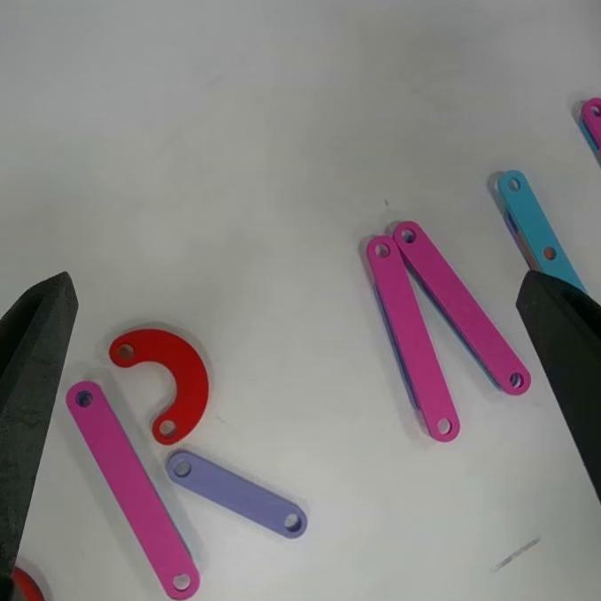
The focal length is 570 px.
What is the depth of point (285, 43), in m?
0.370
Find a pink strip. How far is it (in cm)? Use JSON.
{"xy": [127, 479], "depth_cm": 31.0}
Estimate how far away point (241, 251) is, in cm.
34.8
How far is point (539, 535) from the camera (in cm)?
35.3
